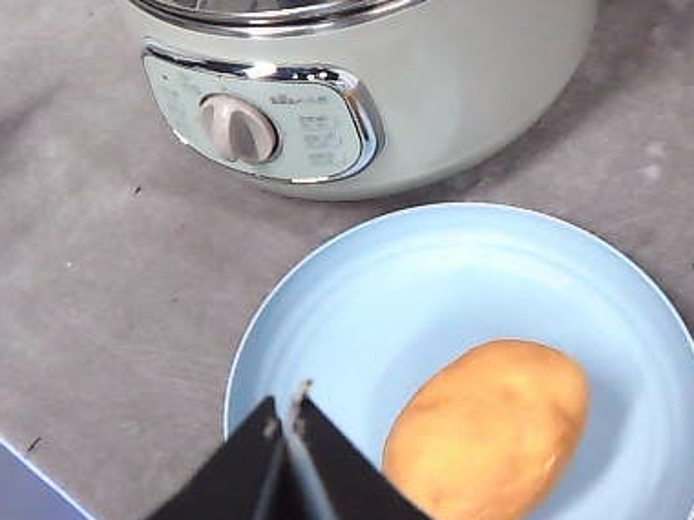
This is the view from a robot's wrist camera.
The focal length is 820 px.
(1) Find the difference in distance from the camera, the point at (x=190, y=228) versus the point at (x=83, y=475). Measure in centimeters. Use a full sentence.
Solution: From the viewpoint, the point at (x=190, y=228) is farther than the point at (x=83, y=475) by approximately 6.8 cm.
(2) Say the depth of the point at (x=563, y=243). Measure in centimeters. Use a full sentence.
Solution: Relative to the camera, the point at (x=563, y=243) sits at a depth of 38.8 cm.
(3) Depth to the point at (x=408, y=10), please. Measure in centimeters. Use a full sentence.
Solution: The distance between the lens and the point at (x=408, y=10) is 32.9 cm.
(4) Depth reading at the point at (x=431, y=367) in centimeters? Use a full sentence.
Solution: Along the camera's viewing axis, the point at (x=431, y=367) is 38.2 cm out.
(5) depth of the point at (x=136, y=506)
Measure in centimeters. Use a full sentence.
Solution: The distance between the camera and the point at (x=136, y=506) comes out to 37.7 cm.
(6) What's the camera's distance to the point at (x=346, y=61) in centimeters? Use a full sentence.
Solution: Relative to the camera, the point at (x=346, y=61) sits at a depth of 34.2 cm.
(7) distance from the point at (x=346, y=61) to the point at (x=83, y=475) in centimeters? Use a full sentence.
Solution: The point at (x=346, y=61) and the point at (x=83, y=475) sit about 23.1 cm from each other.
